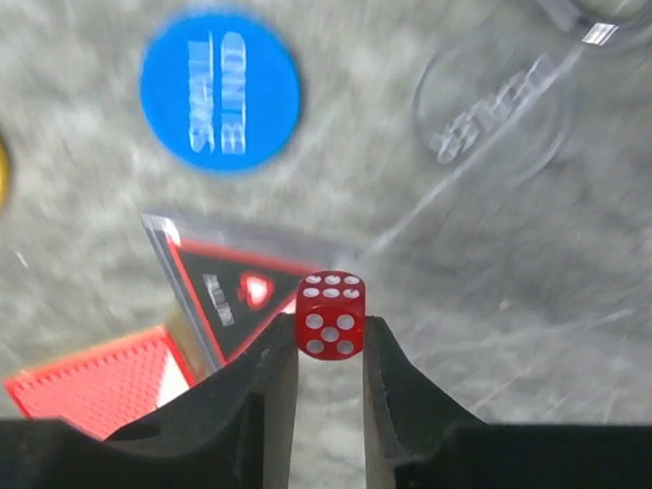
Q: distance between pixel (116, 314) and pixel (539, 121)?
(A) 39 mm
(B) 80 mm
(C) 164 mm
C
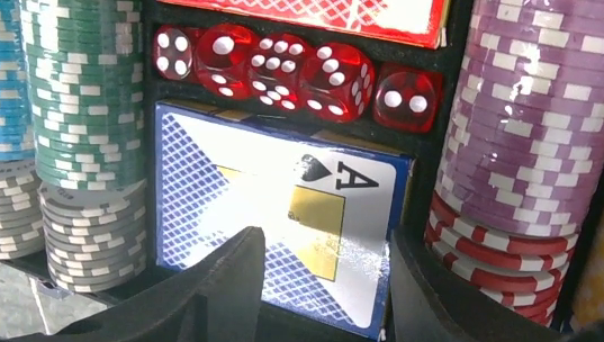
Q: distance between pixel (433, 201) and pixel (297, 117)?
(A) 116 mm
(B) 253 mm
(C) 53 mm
C
